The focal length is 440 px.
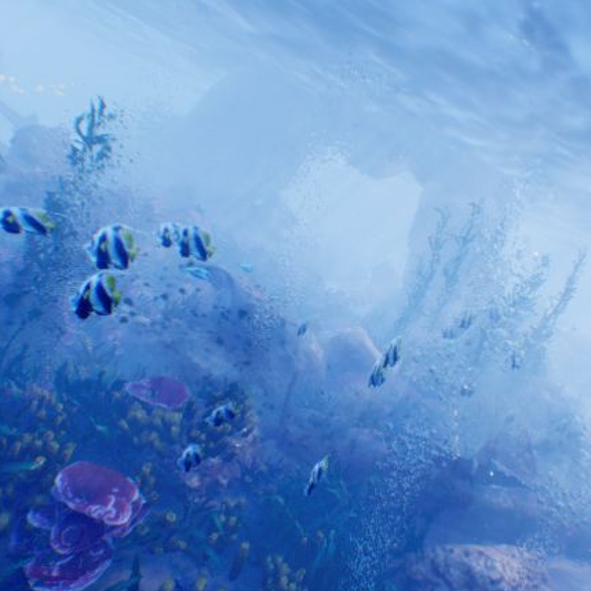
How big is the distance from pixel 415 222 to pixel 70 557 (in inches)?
1192

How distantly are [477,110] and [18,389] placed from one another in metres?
20.9

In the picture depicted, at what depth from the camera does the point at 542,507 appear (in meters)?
8.68

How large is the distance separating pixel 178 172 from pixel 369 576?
108ft

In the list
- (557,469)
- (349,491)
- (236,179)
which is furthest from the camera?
(236,179)

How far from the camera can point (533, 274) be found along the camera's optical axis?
21.6 m

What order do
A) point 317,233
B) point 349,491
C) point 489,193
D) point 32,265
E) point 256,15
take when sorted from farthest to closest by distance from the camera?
point 317,233 > point 489,193 > point 256,15 > point 32,265 > point 349,491

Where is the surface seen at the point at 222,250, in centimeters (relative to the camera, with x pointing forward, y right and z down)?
(2335, -362, -235)

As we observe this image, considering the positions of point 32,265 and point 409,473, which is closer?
point 409,473

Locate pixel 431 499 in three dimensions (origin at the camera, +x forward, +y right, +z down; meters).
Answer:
(9.34, 3.01, 4.46)

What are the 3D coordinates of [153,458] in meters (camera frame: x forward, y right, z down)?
(7.75, -2.32, 2.72)

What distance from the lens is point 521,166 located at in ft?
84.8

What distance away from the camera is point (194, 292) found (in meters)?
16.5

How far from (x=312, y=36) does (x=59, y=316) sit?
1639cm

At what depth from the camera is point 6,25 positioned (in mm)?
72546

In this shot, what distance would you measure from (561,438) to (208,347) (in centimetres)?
1371

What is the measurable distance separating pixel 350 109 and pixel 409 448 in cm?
2462

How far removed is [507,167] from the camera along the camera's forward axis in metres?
27.5

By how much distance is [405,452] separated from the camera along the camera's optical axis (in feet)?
32.1

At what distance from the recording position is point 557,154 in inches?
833

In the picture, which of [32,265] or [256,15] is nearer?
[32,265]

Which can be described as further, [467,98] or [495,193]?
[495,193]

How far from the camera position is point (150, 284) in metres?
19.3
